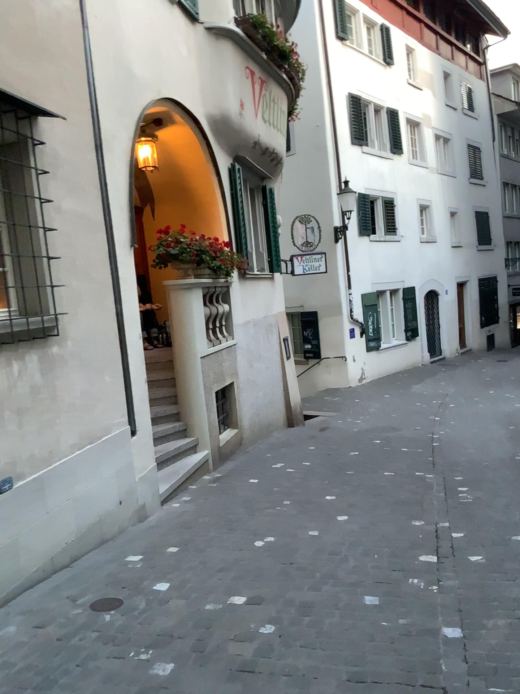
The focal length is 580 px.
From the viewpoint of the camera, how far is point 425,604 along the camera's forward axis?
3.11 metres

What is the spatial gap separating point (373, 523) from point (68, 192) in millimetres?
3425

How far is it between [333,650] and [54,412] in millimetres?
2275

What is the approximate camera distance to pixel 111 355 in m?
4.72

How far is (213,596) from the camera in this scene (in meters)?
3.27

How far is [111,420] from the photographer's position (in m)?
4.62

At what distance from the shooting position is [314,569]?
11.9 feet

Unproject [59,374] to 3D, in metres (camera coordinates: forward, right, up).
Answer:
(3.91, -1.35, -0.24)

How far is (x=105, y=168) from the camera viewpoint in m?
4.74

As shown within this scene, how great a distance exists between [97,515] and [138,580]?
92 cm

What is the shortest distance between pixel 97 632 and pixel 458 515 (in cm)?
299

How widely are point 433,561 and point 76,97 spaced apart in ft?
13.5

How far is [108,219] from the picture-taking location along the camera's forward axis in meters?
4.79

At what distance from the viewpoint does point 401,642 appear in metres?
2.73

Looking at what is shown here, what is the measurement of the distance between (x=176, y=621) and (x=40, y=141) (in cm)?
313

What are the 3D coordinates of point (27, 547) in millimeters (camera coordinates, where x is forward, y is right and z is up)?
(3453, -1386, -1244)

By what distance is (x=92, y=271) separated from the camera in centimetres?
448

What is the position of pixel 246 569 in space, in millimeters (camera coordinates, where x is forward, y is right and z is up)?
(3656, -78, -1455)
